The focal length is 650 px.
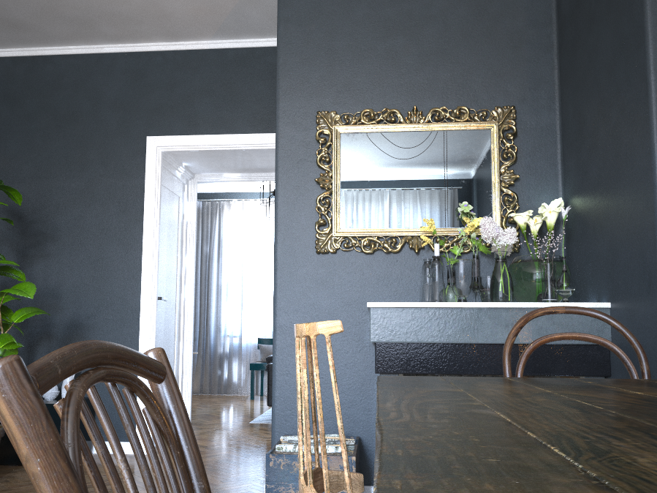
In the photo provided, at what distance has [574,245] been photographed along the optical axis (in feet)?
10.4

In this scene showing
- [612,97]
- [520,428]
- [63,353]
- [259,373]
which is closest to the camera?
[63,353]

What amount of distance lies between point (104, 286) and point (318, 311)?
2027 mm

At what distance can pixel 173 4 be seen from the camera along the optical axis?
14.1ft

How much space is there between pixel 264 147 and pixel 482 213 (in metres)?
1.92

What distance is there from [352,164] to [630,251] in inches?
58.3

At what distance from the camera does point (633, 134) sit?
2.45 meters

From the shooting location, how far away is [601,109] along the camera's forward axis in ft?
9.17

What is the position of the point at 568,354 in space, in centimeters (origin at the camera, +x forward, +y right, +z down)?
(269, 99, 45)

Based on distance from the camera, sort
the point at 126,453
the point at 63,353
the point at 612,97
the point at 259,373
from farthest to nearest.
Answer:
the point at 259,373 → the point at 126,453 → the point at 612,97 → the point at 63,353

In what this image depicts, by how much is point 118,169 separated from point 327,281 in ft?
7.24

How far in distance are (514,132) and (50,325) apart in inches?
136

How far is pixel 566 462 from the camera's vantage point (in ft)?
1.71

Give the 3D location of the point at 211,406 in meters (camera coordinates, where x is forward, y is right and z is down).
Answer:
(7.54, -1.38, 1.88)

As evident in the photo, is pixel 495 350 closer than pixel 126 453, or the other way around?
pixel 495 350

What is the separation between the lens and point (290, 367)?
3.35m

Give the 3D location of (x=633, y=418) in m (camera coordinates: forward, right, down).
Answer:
(0.83, 0.39, 0.22)

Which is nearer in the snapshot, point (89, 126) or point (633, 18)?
point (633, 18)

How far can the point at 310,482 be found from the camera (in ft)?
3.55

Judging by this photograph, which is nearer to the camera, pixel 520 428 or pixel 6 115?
pixel 520 428

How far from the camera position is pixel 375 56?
355cm

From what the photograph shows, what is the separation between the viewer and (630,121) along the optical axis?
2482 mm

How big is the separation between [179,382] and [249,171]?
188 cm
